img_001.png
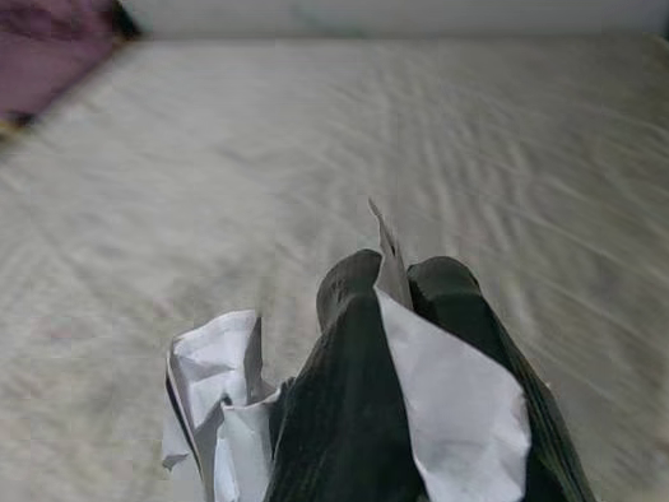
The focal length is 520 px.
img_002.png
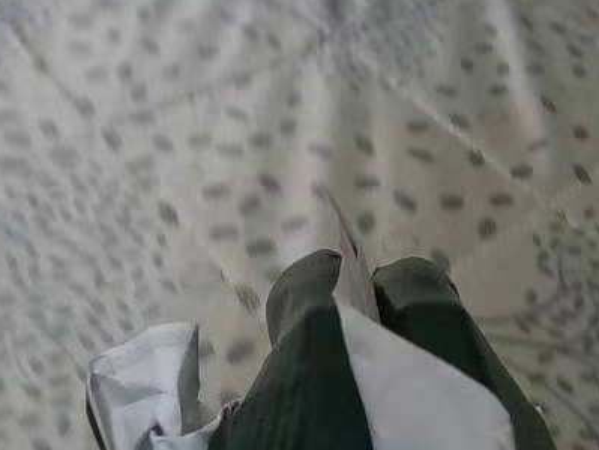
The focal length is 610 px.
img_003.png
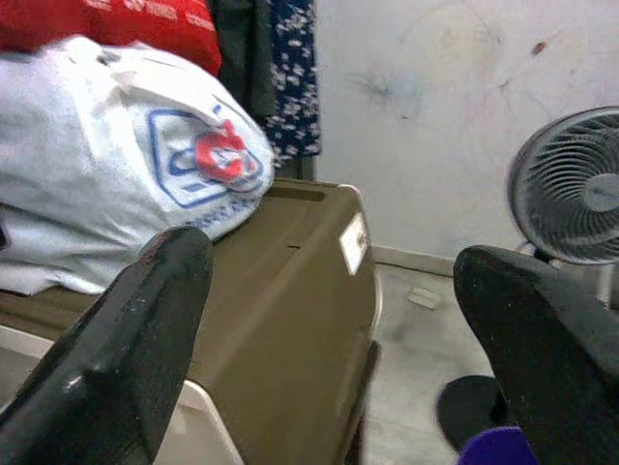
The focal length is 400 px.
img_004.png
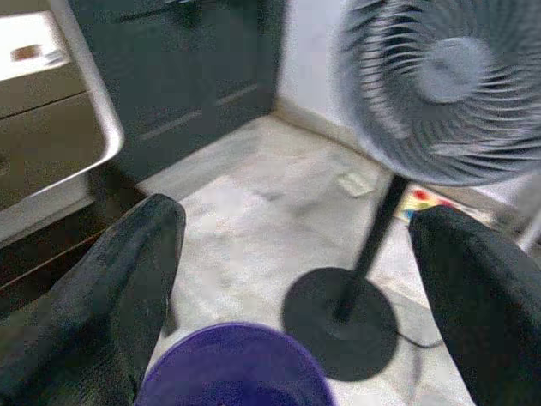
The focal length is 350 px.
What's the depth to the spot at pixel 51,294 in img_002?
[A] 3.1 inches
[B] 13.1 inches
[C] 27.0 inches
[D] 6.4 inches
D
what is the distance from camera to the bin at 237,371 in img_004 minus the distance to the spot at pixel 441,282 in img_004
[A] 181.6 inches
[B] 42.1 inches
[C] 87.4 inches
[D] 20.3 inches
D
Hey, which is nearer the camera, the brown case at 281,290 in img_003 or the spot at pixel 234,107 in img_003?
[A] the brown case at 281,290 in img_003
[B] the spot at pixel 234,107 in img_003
A
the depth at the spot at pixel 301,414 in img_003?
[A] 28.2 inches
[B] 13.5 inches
B
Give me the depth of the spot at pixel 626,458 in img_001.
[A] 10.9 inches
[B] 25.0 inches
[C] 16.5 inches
C
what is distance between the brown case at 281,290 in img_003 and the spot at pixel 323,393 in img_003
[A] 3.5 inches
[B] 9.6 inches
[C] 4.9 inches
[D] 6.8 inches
C
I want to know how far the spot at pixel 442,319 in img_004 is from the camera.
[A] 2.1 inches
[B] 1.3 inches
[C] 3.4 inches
C
